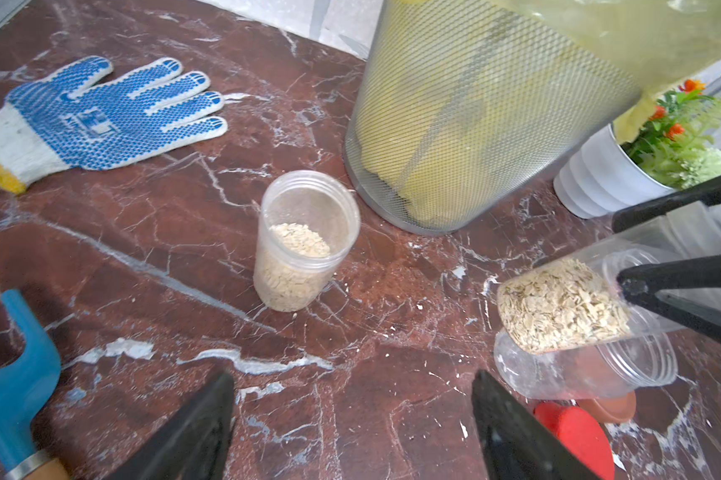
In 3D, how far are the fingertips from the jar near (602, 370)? Approximately 235 millimeters.
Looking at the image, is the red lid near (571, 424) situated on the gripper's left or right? Right.
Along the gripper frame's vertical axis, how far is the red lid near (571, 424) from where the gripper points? Down: 200 millimeters.
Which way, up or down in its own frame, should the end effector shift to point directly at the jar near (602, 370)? Down.
